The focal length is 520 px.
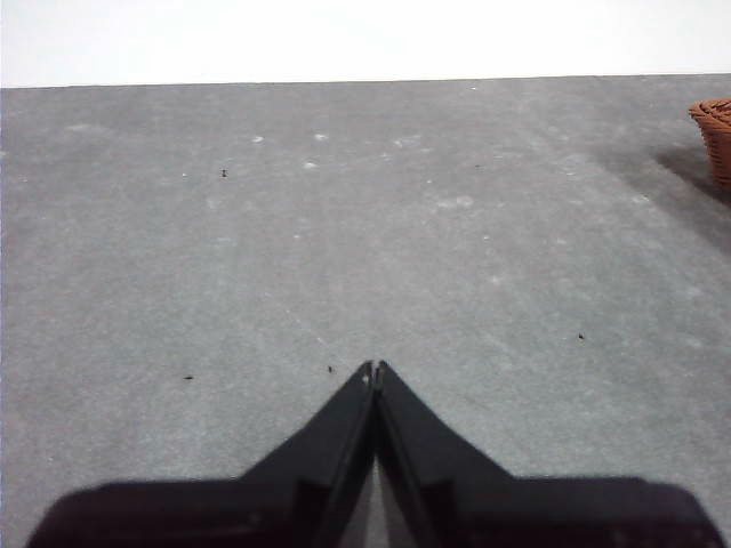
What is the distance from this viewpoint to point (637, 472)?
0.761 feet

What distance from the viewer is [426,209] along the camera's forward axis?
1.396 feet

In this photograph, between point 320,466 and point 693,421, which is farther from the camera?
point 693,421

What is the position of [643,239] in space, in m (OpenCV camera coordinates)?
(0.203, -0.027, 0.394)

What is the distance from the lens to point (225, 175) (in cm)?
46.5

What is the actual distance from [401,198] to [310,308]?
16.1cm

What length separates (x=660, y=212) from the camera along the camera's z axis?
429 millimetres

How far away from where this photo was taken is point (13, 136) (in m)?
0.527

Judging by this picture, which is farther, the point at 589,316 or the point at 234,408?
the point at 589,316

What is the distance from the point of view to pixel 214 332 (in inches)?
11.78

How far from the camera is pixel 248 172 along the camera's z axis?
0.471m

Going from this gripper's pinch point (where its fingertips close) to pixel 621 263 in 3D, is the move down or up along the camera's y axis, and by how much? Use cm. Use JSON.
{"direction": "up", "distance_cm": 3.5}

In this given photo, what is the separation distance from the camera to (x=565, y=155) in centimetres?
52.2

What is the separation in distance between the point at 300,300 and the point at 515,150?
0.315 m

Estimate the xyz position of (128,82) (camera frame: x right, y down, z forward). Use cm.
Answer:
(-31.5, -24.7, 67.0)

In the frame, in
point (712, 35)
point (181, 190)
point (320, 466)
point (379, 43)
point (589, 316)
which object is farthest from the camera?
point (712, 35)

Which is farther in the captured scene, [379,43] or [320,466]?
[379,43]

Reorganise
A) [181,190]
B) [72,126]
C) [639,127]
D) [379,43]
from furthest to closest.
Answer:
[379,43]
[639,127]
[72,126]
[181,190]

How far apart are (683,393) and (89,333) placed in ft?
1.062

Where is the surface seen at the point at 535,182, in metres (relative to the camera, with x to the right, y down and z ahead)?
(0.146, -0.084, 0.471)

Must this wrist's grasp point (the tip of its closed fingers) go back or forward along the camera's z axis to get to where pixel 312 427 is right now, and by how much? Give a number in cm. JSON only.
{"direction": "back", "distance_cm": 3.7}

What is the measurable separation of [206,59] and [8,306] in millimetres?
460

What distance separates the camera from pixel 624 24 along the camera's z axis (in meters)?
0.724

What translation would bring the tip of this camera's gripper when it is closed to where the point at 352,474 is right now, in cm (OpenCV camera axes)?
(-0.4, 1.0, -3.8)

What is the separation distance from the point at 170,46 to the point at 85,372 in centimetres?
51.9

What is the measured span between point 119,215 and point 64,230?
0.127 feet

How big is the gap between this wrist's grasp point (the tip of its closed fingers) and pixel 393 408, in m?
0.029
